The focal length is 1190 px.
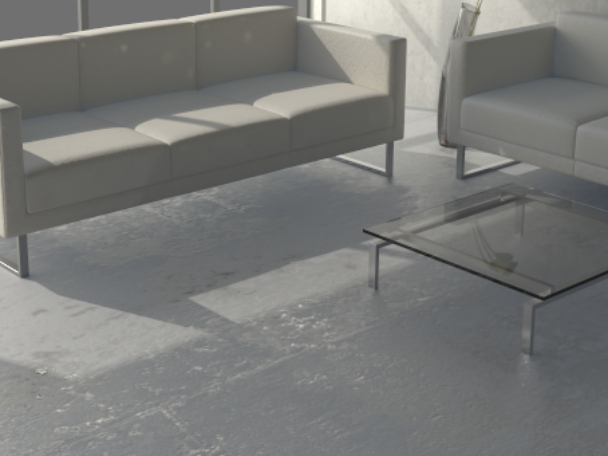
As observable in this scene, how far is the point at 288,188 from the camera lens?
4911 mm

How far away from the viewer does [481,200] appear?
4195 millimetres

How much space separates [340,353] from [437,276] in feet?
2.22

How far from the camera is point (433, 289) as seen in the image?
12.9ft

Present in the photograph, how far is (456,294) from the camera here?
3897 mm

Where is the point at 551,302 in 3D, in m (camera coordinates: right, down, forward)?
(0.72, 0.21, 3.49)

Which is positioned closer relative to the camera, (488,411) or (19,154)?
(488,411)

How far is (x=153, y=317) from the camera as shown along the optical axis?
3.70m

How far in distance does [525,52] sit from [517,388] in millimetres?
2199

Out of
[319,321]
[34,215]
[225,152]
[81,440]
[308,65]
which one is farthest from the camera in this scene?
[308,65]

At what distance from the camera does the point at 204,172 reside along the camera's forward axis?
14.4 feet

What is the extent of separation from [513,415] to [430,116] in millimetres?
3070

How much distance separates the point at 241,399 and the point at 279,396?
101 mm

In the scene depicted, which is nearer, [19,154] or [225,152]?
[19,154]

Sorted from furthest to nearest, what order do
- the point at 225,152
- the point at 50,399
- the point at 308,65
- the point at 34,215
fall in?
the point at 308,65 → the point at 225,152 → the point at 34,215 → the point at 50,399

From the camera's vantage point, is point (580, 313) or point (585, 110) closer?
point (580, 313)

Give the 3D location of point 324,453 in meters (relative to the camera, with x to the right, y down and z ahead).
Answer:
(0.05, 0.55, 2.97)

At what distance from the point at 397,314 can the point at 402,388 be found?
0.48m

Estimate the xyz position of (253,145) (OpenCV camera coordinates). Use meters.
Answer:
(-0.19, -0.31, 4.48)

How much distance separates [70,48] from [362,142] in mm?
1246

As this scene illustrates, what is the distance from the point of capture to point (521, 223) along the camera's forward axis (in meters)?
3.98

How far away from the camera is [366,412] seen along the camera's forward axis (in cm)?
316

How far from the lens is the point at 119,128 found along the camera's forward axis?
14.3 ft
